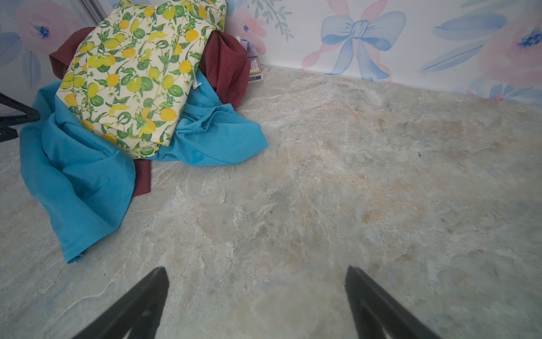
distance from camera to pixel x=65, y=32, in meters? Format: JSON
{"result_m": 0.499}
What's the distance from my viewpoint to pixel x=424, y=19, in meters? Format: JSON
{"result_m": 0.323}
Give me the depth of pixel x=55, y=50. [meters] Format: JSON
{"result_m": 0.490}
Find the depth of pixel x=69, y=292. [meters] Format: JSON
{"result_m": 0.252}
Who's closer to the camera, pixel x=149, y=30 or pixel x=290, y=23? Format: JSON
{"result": "pixel x=149, y=30"}
